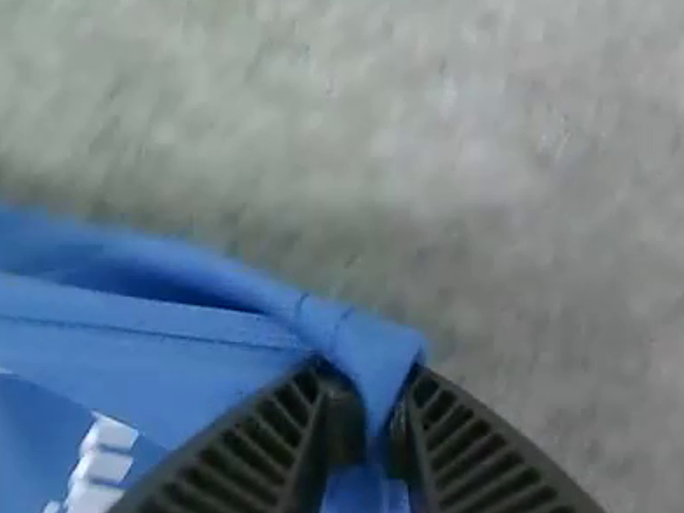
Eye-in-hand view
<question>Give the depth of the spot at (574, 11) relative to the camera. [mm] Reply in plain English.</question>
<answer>I'd say 274 millimeters.</answer>
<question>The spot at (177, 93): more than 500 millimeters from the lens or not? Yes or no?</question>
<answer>No.</answer>
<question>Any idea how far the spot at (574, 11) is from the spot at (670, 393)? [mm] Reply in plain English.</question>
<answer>That's roughly 137 millimeters.</answer>
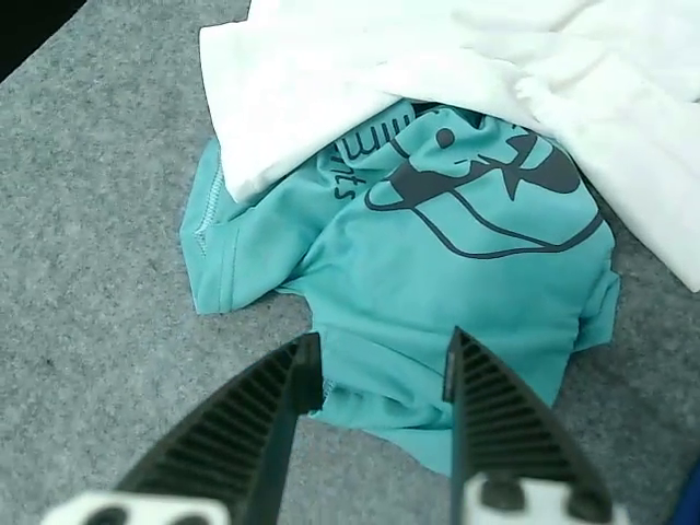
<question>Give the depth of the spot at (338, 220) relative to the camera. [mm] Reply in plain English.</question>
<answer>I'd say 257 millimeters.</answer>
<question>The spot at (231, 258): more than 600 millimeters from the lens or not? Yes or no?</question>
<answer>No.</answer>
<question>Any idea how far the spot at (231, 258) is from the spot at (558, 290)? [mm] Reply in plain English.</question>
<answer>That's roughly 164 millimeters.</answer>
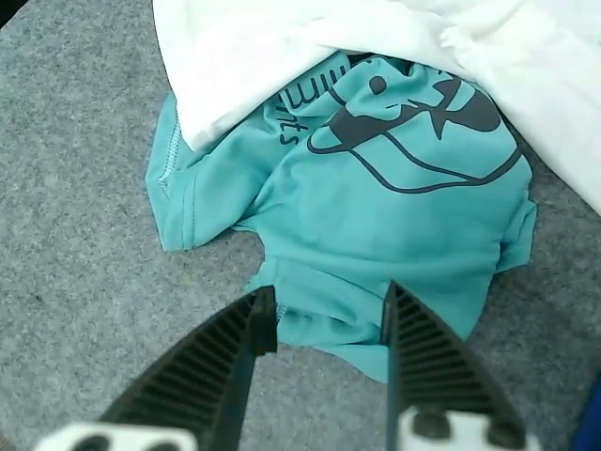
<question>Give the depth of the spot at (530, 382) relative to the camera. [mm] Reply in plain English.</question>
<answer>I'd say 253 millimeters.</answer>
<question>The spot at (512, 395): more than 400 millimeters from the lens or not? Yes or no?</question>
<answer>No.</answer>
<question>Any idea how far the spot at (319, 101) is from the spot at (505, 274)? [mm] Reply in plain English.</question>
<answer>That's roughly 154 millimeters.</answer>
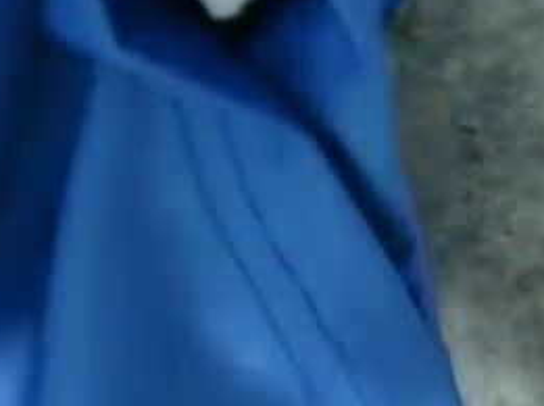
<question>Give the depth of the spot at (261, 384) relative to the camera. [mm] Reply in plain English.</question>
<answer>I'd say 114 millimeters.</answer>
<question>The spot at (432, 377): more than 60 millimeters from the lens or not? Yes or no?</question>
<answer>Yes.</answer>
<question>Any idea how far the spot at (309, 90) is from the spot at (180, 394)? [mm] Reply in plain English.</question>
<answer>That's roughly 40 millimeters.</answer>
